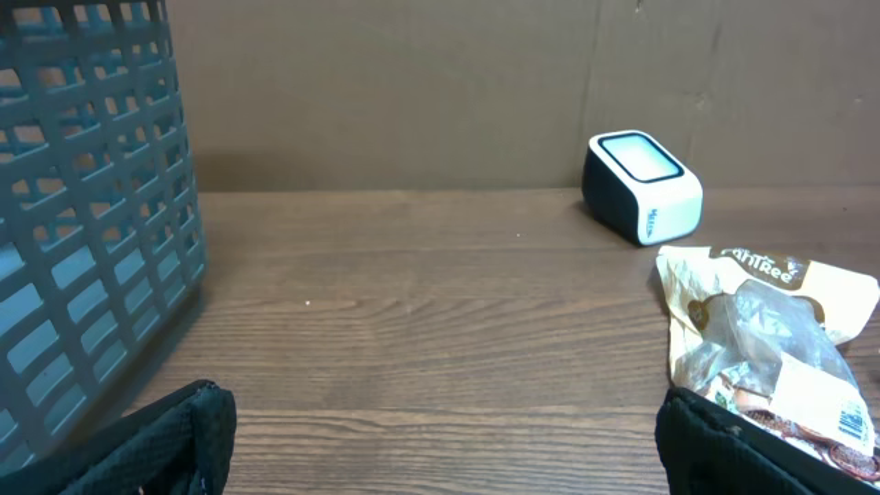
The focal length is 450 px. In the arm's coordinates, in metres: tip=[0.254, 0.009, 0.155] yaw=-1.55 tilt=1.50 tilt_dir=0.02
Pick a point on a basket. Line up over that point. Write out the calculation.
Basket: at (102, 238)
Where the gripper would land: below the picture
Error right in the picture ≈ -0.195 m
Error up in the picture ≈ 0.156 m
Picture right, in the arm's axes = (cos(yaw), sin(yaw)) = (cos(-1.55), sin(-1.55)) = (0.021, -1.000)
Picture up, in the arm's axes = (-sin(yaw), cos(yaw)) = (1.000, 0.021)
Move = error right × picture right + error up × picture up = -0.195 × (0.021, -1.000) + 0.156 × (1.000, 0.021) = (0.152, 0.198) m
New position = tip + move = (0.254, 0.009) + (0.152, 0.198) = (0.406, 0.207) m
Length of the move = √(0.152² + 0.198²) = 0.250 m
Lined up before the move (within 0.02 m)? 0.250 ≥ 0.02, so no
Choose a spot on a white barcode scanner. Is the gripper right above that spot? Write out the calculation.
White barcode scanner: at (642, 190)
Where the gripper would land: below the picture
Error right in the picture ≈ 0.206 m
Error up in the picture ≈ 0.360 m
Picture right, in the arm's axes = (cos(yaw), sin(yaw)) = (cos(-1.55), sin(-1.55)) = (0.021, -1.000)
Picture up, in the arm's axes = (-sin(yaw), cos(yaw)) = (1.000, 0.021)
Move = error right × picture right + error up × picture up = 0.206 × (0.021, -1.000) + 0.360 × (1.000, 0.021) = (0.364, -0.198) m
New position = tip + move = (0.254, 0.009) + (0.364, -0.198) = (0.618, -0.189) m
Length of the move = √(0.364² + (-0.198)²) = 0.414 m
Lined up (within 0.02 m)? 0.414 ≥ 0.02, so no
